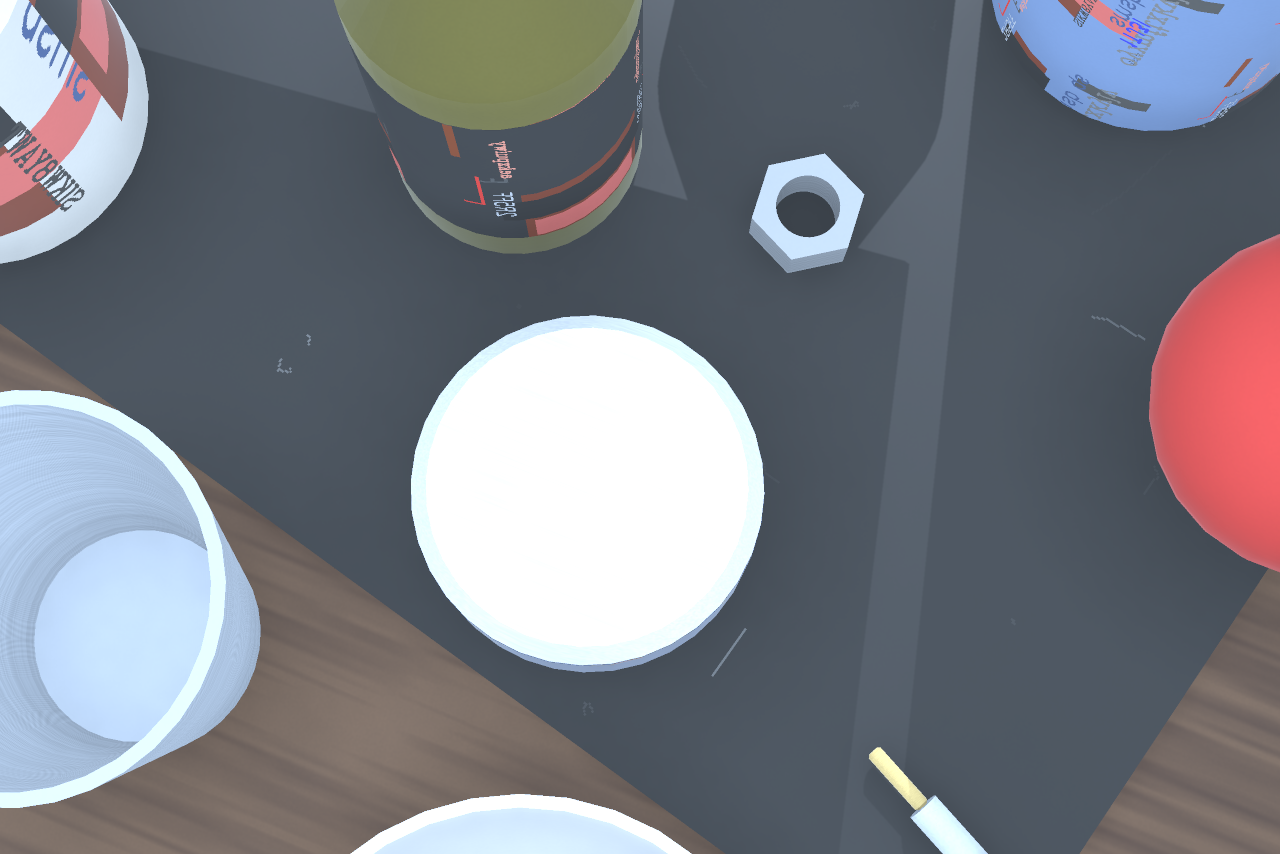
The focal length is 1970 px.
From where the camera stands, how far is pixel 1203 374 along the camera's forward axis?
44.9 cm

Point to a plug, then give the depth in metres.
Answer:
(928, 811), 0.481 metres

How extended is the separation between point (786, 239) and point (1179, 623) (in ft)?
0.456

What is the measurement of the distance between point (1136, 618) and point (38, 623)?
0.277 meters

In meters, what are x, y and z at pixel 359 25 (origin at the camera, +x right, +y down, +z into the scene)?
(-0.057, -0.082, 0.403)

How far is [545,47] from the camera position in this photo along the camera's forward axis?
39.7cm

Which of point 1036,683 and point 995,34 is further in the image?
point 995,34

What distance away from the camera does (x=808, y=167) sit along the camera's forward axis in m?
0.506

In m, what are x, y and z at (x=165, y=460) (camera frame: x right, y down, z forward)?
(-0.097, 0.007, 0.403)

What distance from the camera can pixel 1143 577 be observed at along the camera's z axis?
0.500 metres

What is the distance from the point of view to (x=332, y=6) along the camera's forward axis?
0.529 m

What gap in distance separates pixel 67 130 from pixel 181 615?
123 mm

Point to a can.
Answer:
[587, 493]

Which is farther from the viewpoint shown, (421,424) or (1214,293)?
(421,424)

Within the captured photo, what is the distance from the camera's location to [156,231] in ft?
1.697

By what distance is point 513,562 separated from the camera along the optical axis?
0.466m

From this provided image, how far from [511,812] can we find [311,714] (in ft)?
0.243

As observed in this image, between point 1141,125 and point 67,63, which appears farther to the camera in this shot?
point 1141,125

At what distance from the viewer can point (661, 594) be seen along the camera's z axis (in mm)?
464
